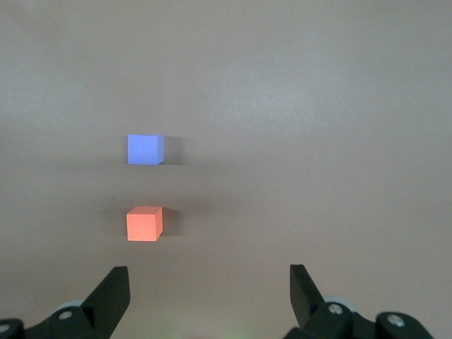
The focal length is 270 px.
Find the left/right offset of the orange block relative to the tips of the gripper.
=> Left by 6.3 inches
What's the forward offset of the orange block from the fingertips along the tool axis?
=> 16.1 inches
